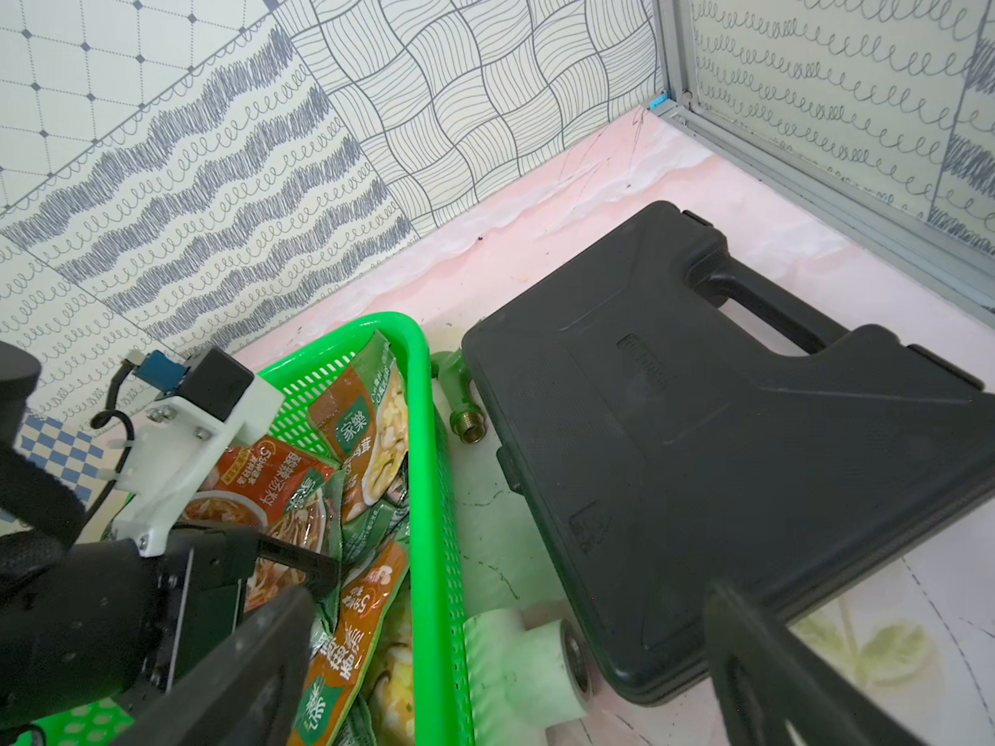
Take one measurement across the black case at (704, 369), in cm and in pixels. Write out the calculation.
True span ~ 23.0 cm
Opposite edges: (616, 228), (843, 590)
Span in the image = sqrt((843 - 616)**2 + (590 - 228)**2) = 427 px
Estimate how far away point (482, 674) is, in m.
0.201
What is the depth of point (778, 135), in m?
0.447
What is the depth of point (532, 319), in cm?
29.3
